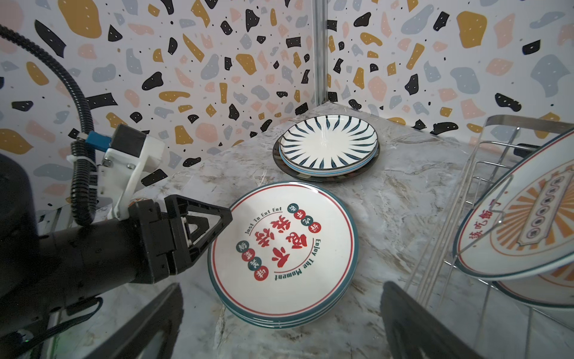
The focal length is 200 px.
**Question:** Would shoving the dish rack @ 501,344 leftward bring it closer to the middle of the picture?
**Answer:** Yes

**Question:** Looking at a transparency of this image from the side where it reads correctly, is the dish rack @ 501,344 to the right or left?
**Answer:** Right

